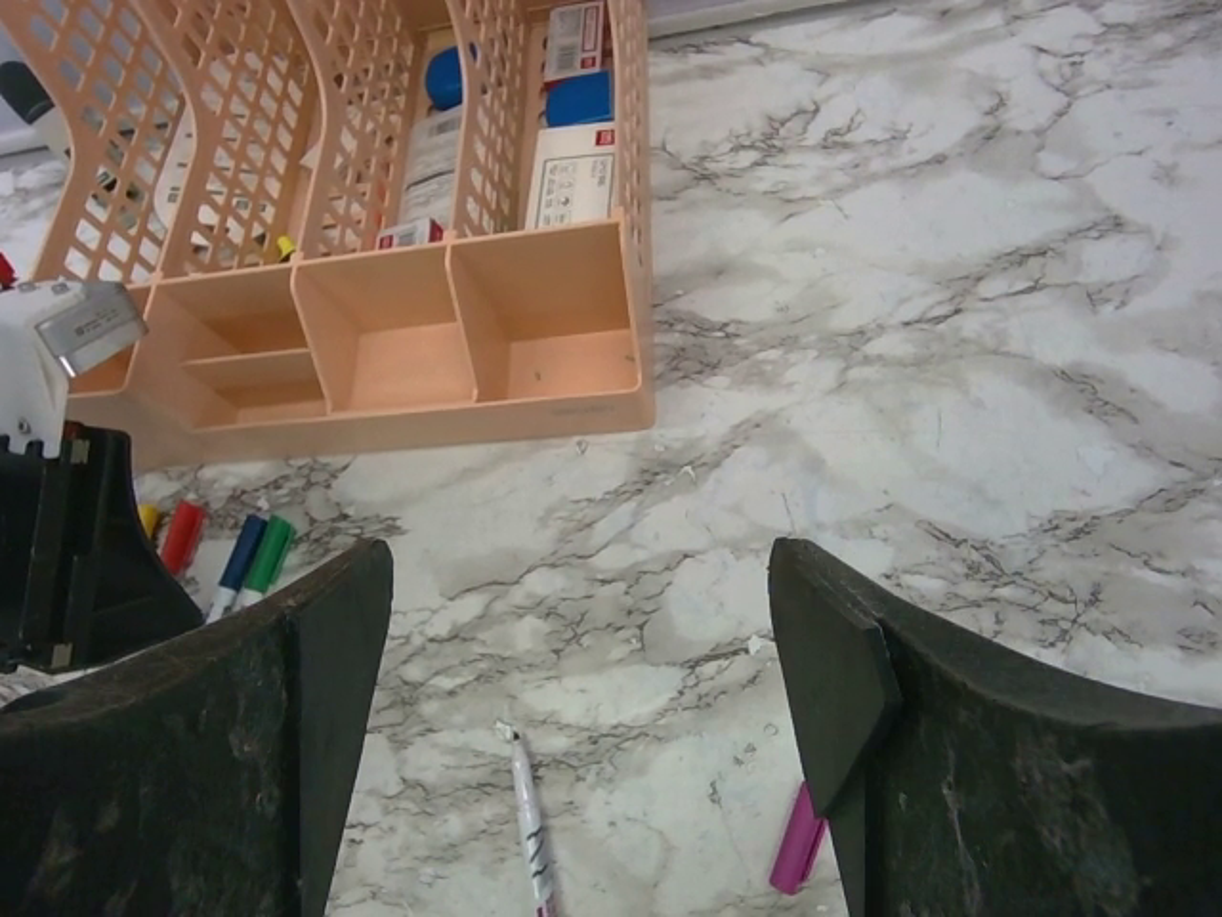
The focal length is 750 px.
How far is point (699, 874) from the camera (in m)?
0.31
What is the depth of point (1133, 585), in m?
0.32
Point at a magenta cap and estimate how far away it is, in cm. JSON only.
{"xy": [804, 831], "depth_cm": 30.2}
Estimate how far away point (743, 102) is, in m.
0.46
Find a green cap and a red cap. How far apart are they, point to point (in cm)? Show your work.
Green cap: at (273, 549), depth ≈ 39.8 cm
Red cap: at (184, 530), depth ≈ 41.3 cm
Difference in the image plane ≈ 5.8 cm
Depth difference = 41.3 - 39.8 = 1.5 cm
Straight-line distance = √(difference in the image plane² + depth difference²) = √(5.8² + 1.5²) = 6.0 cm
